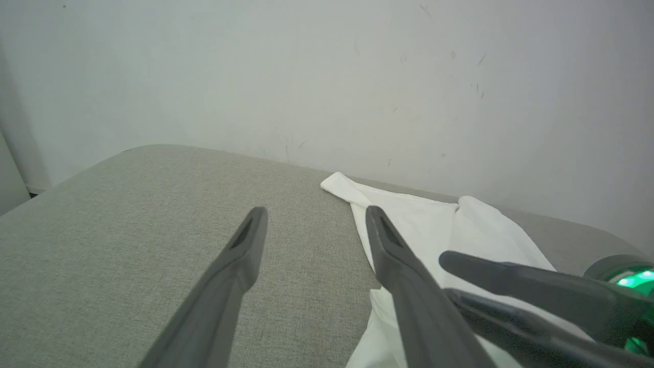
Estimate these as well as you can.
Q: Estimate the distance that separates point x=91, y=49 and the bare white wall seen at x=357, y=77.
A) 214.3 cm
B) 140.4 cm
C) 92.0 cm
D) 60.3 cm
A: D)
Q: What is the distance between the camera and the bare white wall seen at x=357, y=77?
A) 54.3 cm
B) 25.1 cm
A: A)
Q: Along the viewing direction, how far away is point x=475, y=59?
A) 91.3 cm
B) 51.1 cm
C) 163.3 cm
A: B)
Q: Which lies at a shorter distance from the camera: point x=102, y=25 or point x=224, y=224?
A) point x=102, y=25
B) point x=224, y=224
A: B)
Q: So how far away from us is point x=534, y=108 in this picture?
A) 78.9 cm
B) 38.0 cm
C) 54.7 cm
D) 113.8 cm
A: C)
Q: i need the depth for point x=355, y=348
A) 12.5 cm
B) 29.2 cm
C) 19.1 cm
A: C)
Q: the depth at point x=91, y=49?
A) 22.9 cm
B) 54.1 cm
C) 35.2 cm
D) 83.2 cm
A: B)
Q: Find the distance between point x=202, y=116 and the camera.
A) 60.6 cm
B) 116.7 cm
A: A)
